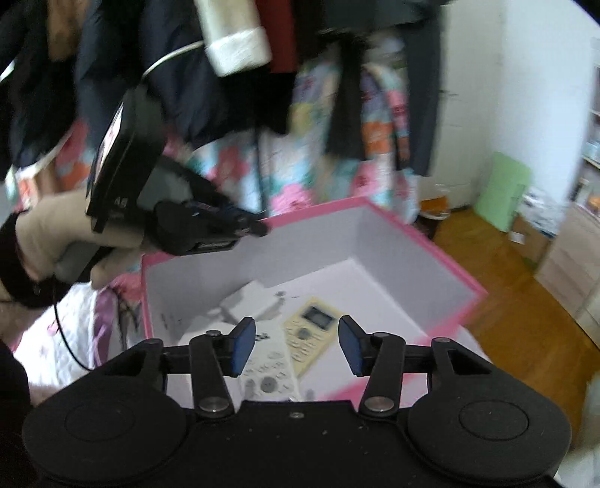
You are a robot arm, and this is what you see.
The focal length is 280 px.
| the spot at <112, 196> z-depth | 0.150 m |
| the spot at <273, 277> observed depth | 0.377 m |
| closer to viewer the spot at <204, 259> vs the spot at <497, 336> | the spot at <204, 259> |
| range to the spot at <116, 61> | 0.361 m |
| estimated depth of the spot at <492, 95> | 1.442 m |
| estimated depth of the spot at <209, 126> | 0.490 m |
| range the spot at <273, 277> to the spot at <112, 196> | 0.252 m |
